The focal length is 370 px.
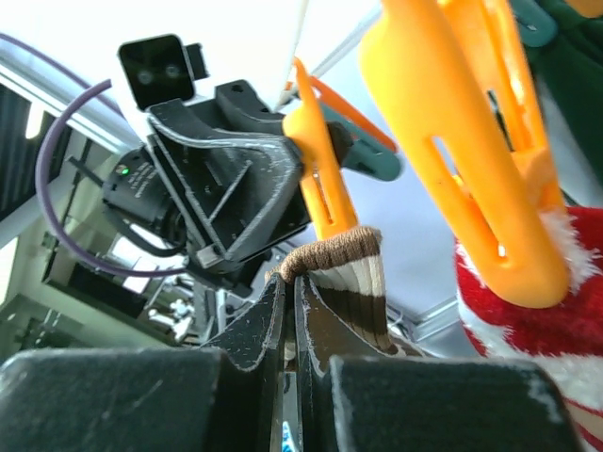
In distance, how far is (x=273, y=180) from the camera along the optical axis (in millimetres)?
153

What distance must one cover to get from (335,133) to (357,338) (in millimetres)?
88

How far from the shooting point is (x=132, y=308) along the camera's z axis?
4103mm

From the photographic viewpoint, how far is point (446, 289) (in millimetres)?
729

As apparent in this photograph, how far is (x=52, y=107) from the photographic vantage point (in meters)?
0.574

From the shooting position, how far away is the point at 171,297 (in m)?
3.265

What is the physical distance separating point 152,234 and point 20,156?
3.727 metres

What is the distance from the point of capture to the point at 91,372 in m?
0.033

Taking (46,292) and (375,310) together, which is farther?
(46,292)

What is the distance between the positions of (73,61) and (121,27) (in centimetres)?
11.2

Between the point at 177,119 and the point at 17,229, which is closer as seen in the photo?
the point at 177,119

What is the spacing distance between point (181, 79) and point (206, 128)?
0.255 ft

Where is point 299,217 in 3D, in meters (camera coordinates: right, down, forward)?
(-0.001, -0.007, 0.202)

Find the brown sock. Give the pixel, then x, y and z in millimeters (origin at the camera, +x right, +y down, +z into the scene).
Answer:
(344, 259), at (16, 11, 138)

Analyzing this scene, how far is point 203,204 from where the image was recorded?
0.195 meters

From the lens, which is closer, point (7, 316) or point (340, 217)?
point (340, 217)

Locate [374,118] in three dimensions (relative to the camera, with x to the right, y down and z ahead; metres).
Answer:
(0.111, -0.168, 0.557)

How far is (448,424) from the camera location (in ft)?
0.100
